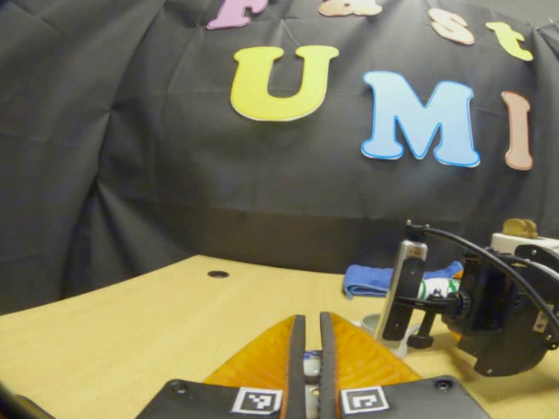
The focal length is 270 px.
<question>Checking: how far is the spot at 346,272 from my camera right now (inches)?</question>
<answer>Close to 28.6 in.</answer>
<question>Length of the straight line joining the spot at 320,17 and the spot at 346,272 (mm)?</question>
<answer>Approximately 1039 mm.</answer>
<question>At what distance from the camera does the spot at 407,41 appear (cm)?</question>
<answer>68.0 cm from the camera.</answer>
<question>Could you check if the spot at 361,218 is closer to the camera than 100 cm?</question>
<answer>Yes.</answer>
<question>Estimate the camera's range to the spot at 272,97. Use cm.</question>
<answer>76.4 cm or so.</answer>
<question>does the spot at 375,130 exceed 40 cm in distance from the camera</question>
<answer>Yes.</answer>
